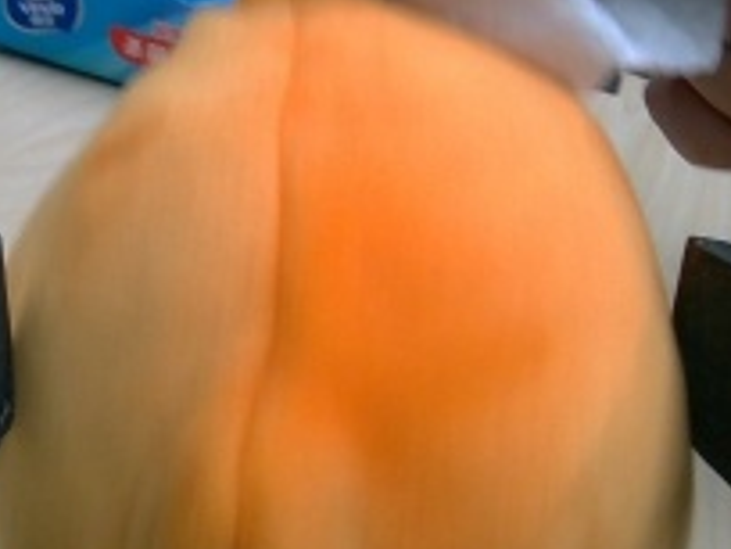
- Distance, pixel [170, 138] to pixel [309, 209]?
(a) 32mm
(b) 20mm
(c) 51mm
(d) 81mm
- b
- The orange toy at [335, 331] is how far from the camera?
(a) 29mm
(b) 18mm
(c) 47mm
(d) 75mm
- d
- Compute the norm of the vector from pixel [281, 206] to pixel [636, 288].
(a) 40mm
(b) 64mm
- a
